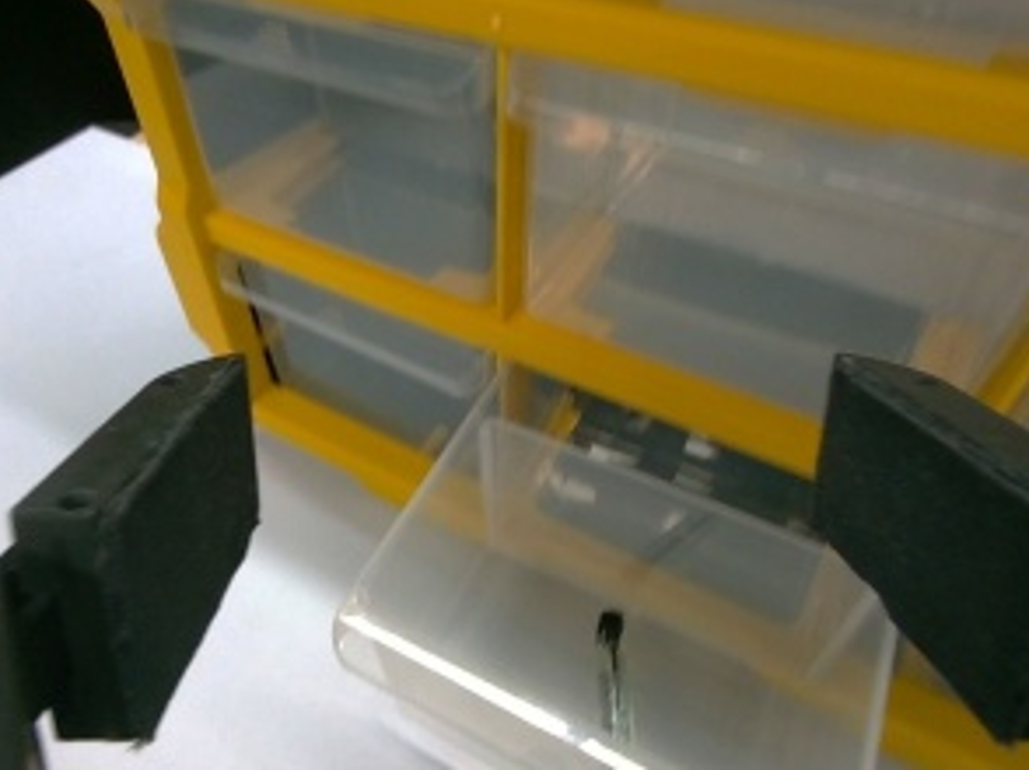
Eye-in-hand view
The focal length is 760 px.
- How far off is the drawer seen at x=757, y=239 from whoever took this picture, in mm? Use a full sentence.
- The drawer seen at x=757, y=239 sits 170 mm from the camera.
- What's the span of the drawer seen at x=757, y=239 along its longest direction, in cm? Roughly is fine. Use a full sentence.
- Tip to tip, the drawer seen at x=757, y=239 measures about 11 cm.
